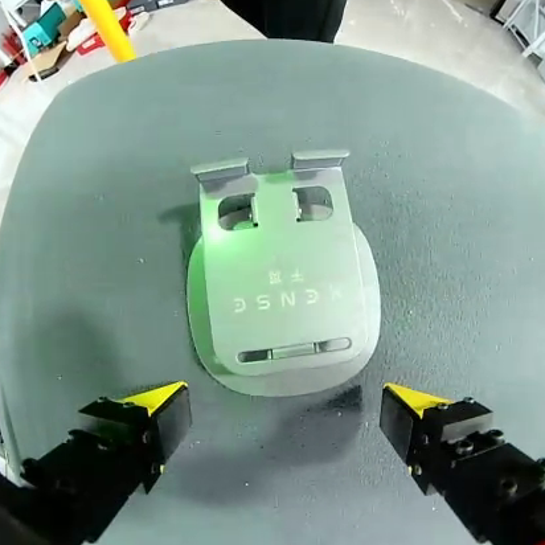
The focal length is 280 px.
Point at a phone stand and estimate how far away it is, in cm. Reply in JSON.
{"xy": [278, 289], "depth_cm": 10.2}
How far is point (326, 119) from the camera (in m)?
0.13
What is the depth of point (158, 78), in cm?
12.6
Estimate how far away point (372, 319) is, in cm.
11.9
